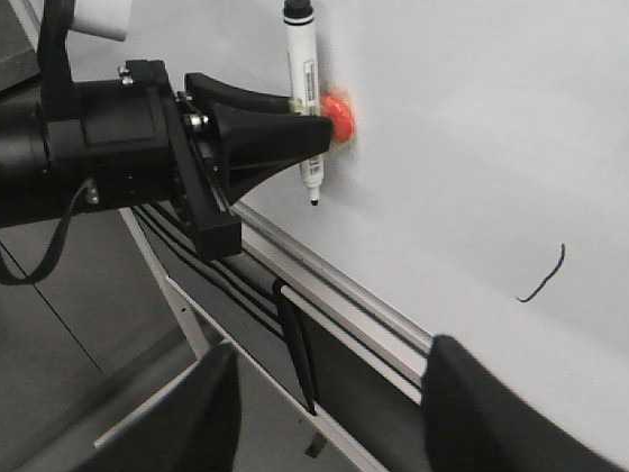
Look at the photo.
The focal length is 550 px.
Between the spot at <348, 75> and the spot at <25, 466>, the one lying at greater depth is the spot at <25, 466>.
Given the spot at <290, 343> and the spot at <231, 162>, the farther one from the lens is the spot at <290, 343>.
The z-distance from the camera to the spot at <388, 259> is 369 mm.
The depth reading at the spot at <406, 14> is 240 mm.
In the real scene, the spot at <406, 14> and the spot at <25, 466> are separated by 1424 mm, point to point.
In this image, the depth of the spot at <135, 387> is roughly 1376 mm.
